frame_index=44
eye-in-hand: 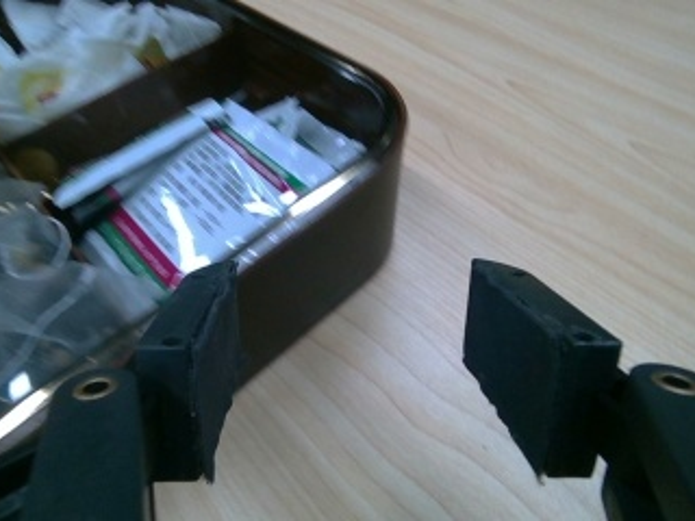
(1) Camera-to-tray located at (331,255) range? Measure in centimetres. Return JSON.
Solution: {"estimate_cm": 16.3}
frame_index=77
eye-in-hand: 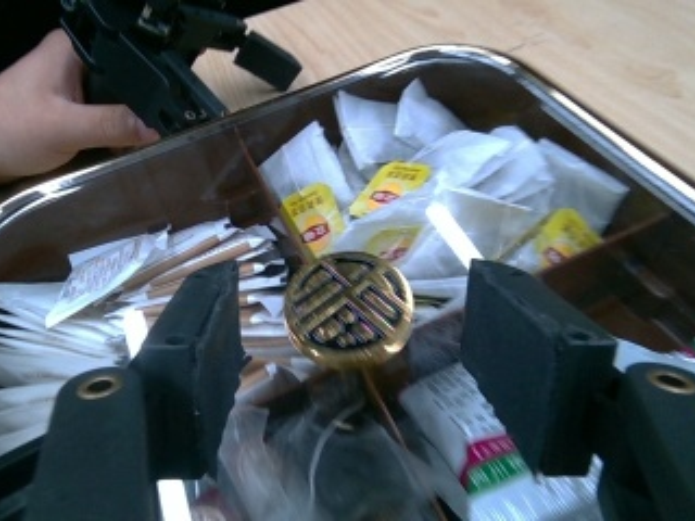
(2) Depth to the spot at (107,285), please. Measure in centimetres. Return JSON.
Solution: {"estimate_cm": 17.5}
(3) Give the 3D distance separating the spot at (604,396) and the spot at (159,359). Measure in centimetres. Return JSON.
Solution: {"estimate_cm": 6.6}
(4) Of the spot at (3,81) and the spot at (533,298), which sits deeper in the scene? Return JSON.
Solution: {"estimate": "spot at (3,81)"}
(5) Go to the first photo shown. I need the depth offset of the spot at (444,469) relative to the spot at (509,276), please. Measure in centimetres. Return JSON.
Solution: {"estimate_cm": 6.7}
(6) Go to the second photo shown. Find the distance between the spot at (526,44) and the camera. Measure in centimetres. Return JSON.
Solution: {"estimate_cm": 33.4}
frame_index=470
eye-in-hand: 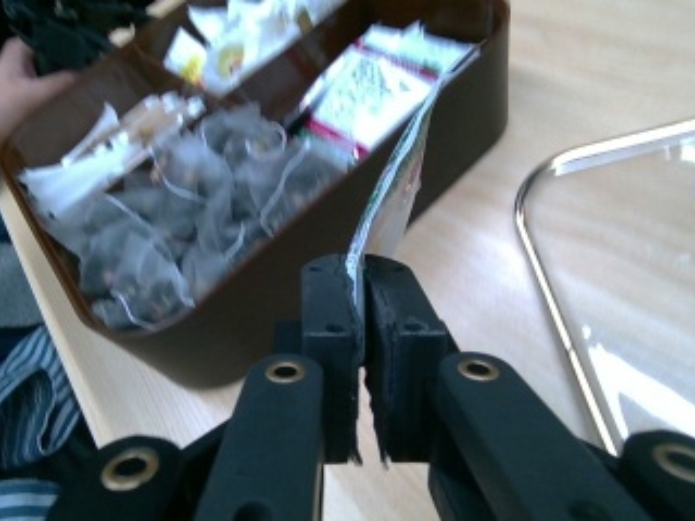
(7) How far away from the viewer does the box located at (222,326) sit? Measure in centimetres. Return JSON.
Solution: {"estimate_cm": 19.1}
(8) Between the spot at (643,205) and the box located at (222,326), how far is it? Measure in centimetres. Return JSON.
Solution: {"estimate_cm": 19.5}
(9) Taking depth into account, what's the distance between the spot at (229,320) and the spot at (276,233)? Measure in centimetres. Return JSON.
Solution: {"estimate_cm": 4.1}
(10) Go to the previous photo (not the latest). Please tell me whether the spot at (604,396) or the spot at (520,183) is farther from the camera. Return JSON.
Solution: {"estimate": "spot at (520,183)"}
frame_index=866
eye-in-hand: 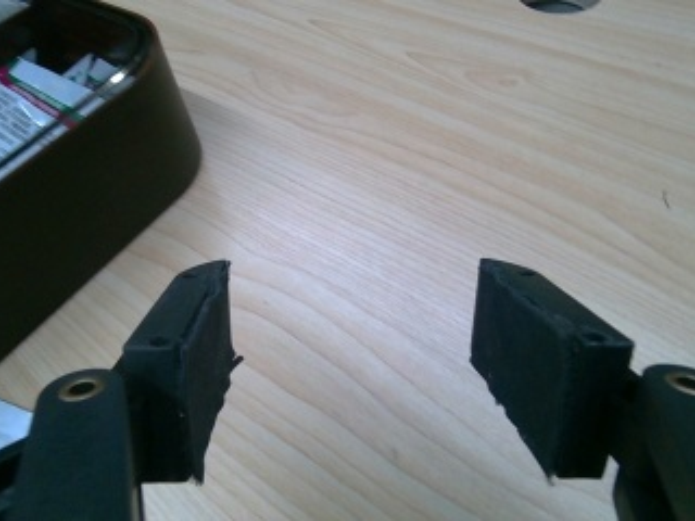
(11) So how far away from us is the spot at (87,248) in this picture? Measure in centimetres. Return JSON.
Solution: {"estimate_cm": 19.4}
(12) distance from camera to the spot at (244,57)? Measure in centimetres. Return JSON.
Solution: {"estimate_cm": 29.3}
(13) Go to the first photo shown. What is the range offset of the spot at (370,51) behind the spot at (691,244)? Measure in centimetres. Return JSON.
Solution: {"estimate_cm": 9.4}
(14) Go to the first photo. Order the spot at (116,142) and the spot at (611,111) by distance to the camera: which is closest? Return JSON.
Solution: {"estimate": "spot at (116,142)"}
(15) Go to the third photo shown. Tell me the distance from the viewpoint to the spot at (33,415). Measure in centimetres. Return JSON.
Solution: {"estimate_cm": 28.5}
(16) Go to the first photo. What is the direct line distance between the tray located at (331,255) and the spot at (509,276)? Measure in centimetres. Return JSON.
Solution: {"estimate_cm": 7.9}
